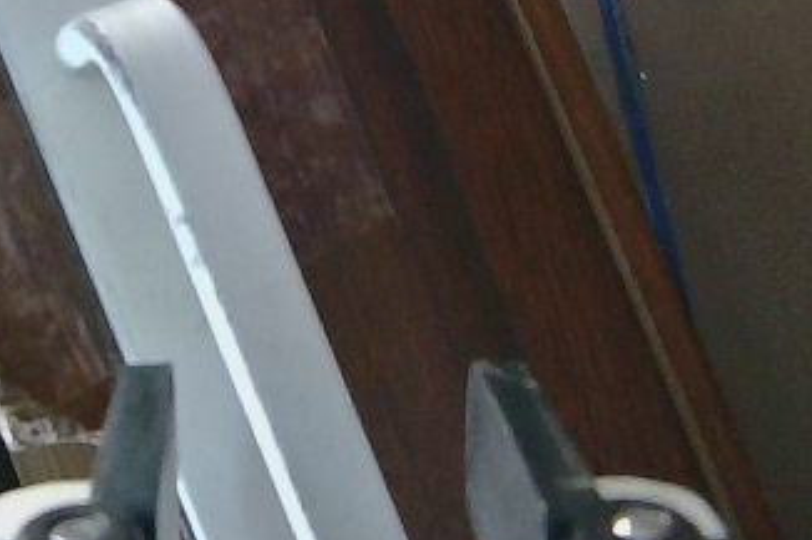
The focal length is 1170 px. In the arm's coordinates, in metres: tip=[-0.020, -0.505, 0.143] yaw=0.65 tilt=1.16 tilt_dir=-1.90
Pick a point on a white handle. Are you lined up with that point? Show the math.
White handle: pixel (150, 160)
Spot straight below the gripper: (323, 407)
Offset right in the picture ≈ -0.027 m
Offset up in the picture ≈ 0.029 m
Picture right, in the arm's axes = (cos(yaw), sin(yaw)) = (cos(0.65), sin(0.65)) = (0.796, 0.605)
Picture up, in the arm's axes = (-sin(yaw), cos(yaw)) = (-0.605, 0.796)
Move = offset right · picture right + offset up · picture up = -0.027 · (0.796, 0.605) + 0.029 · (-0.605, 0.796) = (-0.039, 0.007) m
Goal = tip + move = (-0.020, -0.505) + (-0.039, 0.007) = (-0.059, -0.498) m
Distance to move = √((-0.039)² + 0.007²) = 0.040 m
Lined up (within 0.02 m)? 0.040 ≥ 0.02, so no
